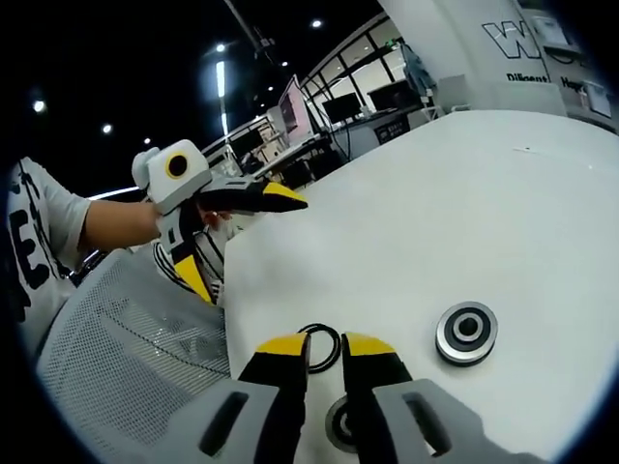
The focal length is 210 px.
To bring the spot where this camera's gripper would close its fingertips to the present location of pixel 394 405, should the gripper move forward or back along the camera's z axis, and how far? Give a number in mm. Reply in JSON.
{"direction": "back", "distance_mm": 81}

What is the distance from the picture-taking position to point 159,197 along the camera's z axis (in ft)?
0.535

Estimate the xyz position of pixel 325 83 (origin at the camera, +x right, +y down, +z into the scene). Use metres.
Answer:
(0.153, -3.167, 3.336)

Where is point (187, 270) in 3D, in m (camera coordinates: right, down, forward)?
(-0.104, 0.025, 0.138)

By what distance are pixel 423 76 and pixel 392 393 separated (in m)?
2.358

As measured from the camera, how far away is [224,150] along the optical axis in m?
3.881

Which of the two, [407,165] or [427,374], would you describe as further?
[407,165]

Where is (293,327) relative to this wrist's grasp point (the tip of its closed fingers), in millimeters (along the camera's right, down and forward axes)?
(-28, 25, 60)

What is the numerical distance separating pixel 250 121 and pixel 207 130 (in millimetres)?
1115

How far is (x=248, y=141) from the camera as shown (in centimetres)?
281.5

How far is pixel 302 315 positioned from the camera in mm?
193

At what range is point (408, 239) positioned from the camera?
210 mm

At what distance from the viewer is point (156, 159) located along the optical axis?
0.151m

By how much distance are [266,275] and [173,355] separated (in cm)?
17.4

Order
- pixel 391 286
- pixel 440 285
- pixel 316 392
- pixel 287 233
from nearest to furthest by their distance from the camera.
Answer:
pixel 316 392
pixel 440 285
pixel 391 286
pixel 287 233

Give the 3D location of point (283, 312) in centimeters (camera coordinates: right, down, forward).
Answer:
(-3.7, 8.0, 20.8)

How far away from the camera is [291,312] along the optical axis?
8.02 inches

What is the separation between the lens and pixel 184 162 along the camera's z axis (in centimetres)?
17.5

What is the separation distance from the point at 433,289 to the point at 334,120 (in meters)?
2.354

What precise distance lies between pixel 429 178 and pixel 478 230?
167mm

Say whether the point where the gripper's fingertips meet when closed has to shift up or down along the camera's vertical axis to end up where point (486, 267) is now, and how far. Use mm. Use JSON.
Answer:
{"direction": "up", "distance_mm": 37}

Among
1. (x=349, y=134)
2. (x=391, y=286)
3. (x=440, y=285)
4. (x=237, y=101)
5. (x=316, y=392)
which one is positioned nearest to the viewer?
(x=316, y=392)

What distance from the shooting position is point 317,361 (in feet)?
0.469

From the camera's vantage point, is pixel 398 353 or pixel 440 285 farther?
pixel 440 285

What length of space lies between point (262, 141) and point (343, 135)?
1484 mm

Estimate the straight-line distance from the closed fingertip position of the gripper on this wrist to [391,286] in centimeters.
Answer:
7.9

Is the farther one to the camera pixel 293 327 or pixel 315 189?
pixel 315 189
